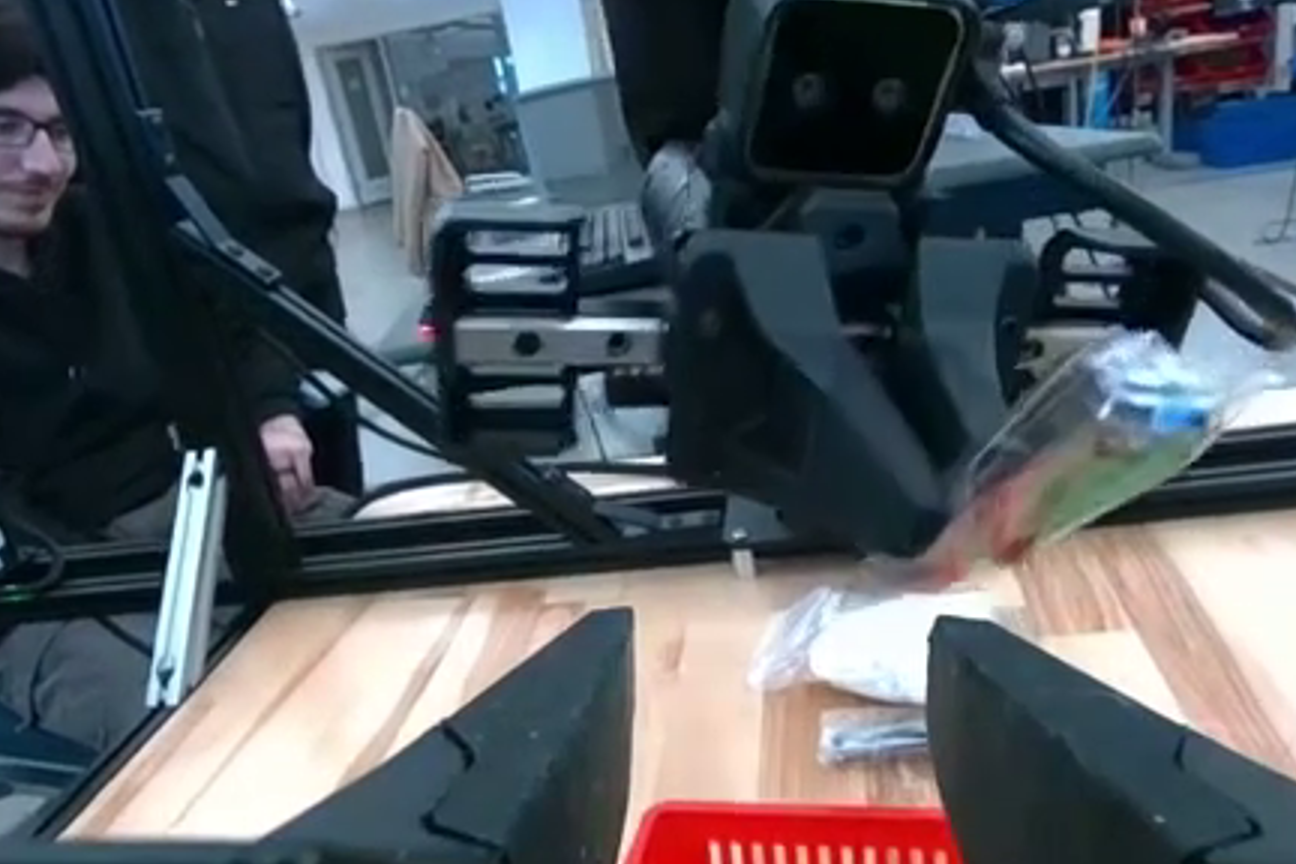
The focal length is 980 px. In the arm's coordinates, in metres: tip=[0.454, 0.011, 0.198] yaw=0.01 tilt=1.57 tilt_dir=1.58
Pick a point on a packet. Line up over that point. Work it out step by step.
Packet: at (1084, 436)
Spot straight below the gripper: below the image
Gap right in the image ≈ 0.044 m
Gap up in the image ≈ 0.030 m
Image right, in the arm's axes = (cos(yaw), sin(yaw)) = (cos(0.01), sin(0.01)) = (1.000, 0.010)
Image up, in the arm's axes = (-sin(yaw), cos(yaw)) = (-0.010, 1.000)
Move = gap right × image right + gap up × image up = 0.044 × (1.000, 0.010) + 0.030 × (-0.010, 1.000) = (0.044, 0.030) m
Goal = tip + move = (0.454, 0.011) + (0.044, 0.030) = (0.498, 0.041) m
Distance to move = √(0.044² + 0.030²) = 0.053 m
Lined up to begin with (within 0.02 m)? 0.053 ≥ 0.02, so no
